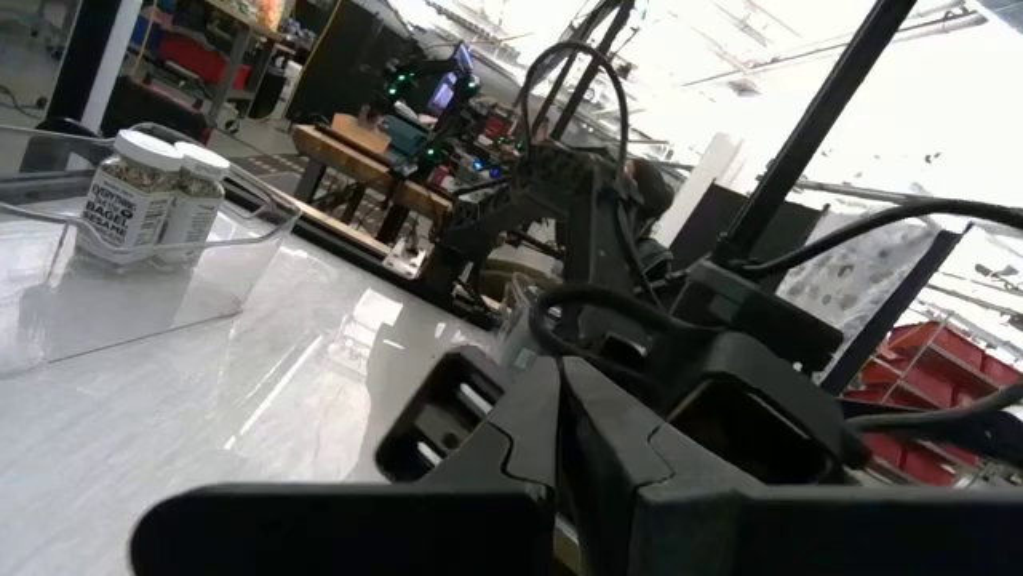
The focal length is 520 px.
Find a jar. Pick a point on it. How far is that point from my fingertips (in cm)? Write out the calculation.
Where the fingertips would meet: at (563, 383), depth ≈ 11.0 cm
Jar: at (133, 186), depth ≈ 40.6 cm
Ahead = object depth - fingertip depth = 40.6 - 11.0 = 29.6 cm
Right of the fingertips ≈ -31.3 cm
Down from the fingertips ≈ -10.3 cm
Straight-line distance = sqrt(ahead^2 + right^2 + down^2) = sqrt(29.6^2 + (-31.3)^2 + (-10.3)^2) = 44.3 cm
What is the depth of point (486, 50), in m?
4.44
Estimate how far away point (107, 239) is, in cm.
41.3
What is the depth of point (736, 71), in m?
4.39
